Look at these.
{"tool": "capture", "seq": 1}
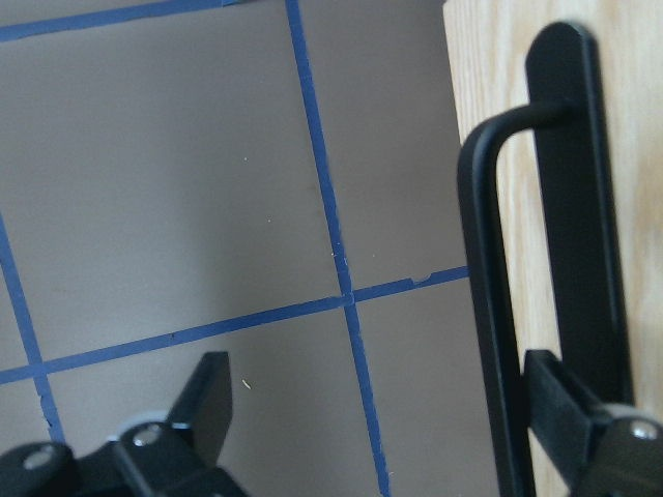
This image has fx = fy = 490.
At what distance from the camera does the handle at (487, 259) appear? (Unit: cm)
13.6 centimeters
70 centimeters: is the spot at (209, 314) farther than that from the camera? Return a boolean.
False
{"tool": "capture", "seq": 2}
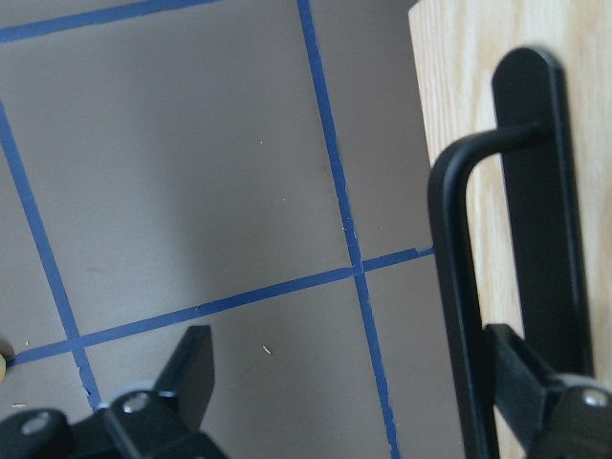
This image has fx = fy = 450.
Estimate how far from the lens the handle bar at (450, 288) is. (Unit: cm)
13.6 centimeters
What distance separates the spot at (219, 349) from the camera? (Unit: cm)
38.4 centimeters
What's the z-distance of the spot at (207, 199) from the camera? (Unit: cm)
36.3 centimeters
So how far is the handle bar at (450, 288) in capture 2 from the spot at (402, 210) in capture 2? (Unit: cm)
25.7 centimeters
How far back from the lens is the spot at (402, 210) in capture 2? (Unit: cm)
38.8 centimeters
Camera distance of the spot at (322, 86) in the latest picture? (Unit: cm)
36.3 centimeters
